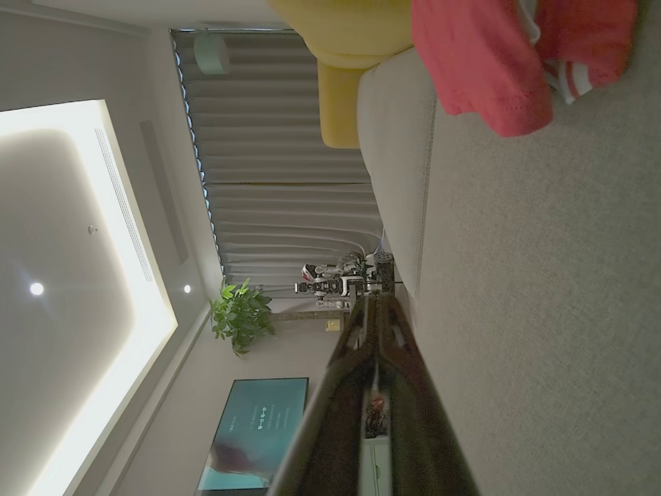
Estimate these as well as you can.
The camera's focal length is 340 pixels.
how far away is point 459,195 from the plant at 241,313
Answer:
About 389.9 centimeters.
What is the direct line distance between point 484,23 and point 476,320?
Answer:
About 22.0 centimeters.
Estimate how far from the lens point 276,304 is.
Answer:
About 417.0 centimeters.
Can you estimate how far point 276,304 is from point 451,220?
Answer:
About 397.6 centimeters.
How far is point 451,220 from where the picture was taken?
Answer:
About 32.9 centimeters.
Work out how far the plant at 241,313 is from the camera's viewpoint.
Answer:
About 396.2 centimeters.
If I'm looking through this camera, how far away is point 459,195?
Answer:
About 30.4 centimeters.
